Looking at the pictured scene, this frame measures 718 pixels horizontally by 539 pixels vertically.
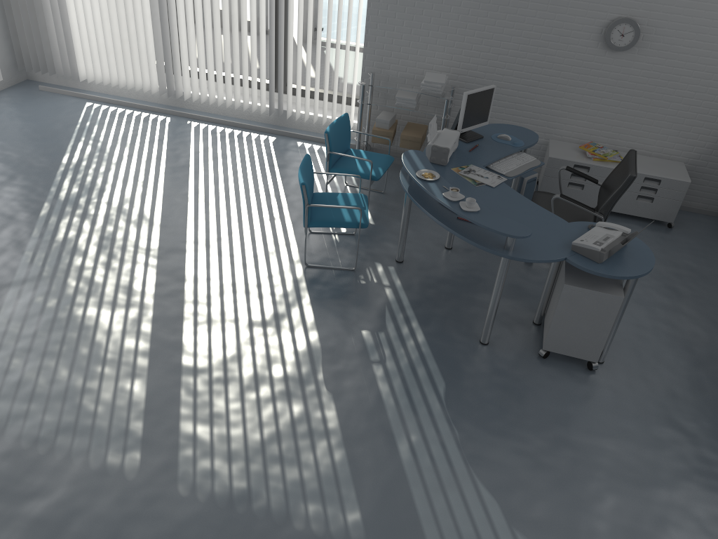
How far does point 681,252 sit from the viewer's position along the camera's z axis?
5384 millimetres

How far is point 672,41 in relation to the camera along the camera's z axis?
531 centimetres

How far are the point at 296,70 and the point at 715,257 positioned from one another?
169 inches

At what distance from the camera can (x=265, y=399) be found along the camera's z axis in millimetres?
3626

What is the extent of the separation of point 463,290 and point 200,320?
6.31 feet

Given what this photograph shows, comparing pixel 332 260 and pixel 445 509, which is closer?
pixel 445 509

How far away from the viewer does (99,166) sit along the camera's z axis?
5.81 meters

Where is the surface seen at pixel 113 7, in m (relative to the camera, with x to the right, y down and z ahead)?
(-2.61, -2.78, 6.61)

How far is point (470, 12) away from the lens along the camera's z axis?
5.60 m

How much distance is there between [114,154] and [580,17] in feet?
14.7

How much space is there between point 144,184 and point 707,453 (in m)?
4.78

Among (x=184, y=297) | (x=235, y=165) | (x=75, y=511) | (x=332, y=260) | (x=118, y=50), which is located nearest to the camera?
(x=75, y=511)

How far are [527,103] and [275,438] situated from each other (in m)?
4.09

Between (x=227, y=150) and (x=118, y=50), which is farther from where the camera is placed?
(x=118, y=50)

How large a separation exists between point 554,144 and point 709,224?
1.63 meters

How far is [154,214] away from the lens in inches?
205

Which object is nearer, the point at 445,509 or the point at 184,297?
the point at 445,509

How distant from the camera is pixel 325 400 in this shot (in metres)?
3.66

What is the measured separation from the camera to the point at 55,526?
2.89 metres

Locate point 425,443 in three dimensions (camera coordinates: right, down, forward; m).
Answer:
(0.37, 0.96, 3.46)

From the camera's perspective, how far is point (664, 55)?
5383mm

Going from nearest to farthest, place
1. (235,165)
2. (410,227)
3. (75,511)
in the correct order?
(75,511)
(410,227)
(235,165)

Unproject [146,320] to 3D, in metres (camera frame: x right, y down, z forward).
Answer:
(-1.40, 0.34, 4.11)
